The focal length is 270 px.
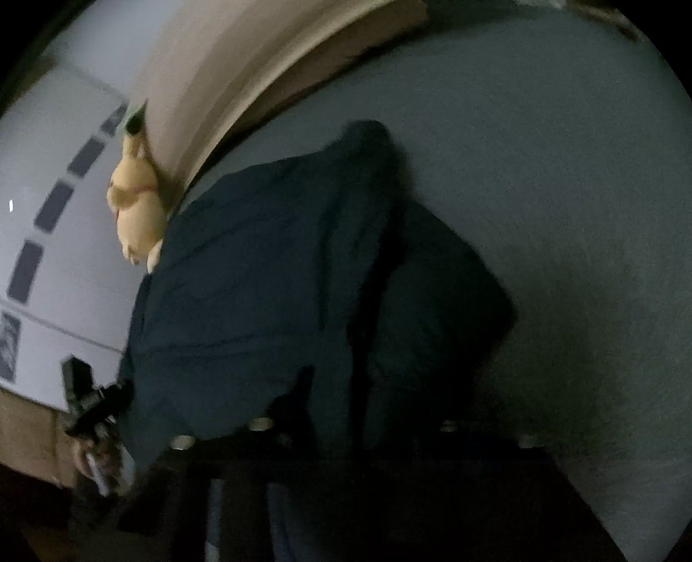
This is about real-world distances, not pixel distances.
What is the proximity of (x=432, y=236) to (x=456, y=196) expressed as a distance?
45mm

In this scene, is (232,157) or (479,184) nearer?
(479,184)

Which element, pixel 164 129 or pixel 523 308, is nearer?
pixel 523 308

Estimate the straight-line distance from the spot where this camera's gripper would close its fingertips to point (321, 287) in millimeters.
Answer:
47

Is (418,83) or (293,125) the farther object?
(293,125)

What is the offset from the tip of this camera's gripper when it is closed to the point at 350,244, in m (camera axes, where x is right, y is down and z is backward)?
(0.001, -0.067, -0.005)

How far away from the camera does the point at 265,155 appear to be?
0.34 m

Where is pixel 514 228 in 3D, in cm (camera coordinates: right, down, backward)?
(9.4, -4.2, -12.4)

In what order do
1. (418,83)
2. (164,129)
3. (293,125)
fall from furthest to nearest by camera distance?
(164,129) → (293,125) → (418,83)

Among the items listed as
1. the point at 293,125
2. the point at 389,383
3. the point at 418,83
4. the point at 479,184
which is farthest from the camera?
the point at 293,125

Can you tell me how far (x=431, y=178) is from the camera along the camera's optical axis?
0.17m

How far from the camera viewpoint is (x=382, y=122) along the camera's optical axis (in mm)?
216

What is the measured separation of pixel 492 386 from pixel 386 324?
6.0 centimetres

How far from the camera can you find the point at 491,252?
0.13 meters

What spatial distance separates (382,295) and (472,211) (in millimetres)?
82

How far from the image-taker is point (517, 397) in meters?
0.10

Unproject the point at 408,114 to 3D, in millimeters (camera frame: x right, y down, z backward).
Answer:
(58, -179, -200)

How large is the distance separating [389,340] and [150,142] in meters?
0.76

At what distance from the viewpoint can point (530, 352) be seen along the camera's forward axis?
103 mm

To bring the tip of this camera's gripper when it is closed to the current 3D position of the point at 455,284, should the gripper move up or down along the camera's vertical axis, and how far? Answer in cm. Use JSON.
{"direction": "up", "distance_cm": 4.5}

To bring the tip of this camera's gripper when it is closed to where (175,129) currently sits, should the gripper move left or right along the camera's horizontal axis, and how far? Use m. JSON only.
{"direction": "left", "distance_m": 0.400}

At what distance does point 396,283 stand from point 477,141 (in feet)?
0.45

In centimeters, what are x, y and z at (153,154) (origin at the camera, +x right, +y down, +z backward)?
(-51.5, -39.9, -48.0)

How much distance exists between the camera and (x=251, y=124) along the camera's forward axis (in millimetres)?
468

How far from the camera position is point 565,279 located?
101 millimetres

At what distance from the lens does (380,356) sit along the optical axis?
107 mm

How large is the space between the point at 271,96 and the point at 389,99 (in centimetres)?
33.2
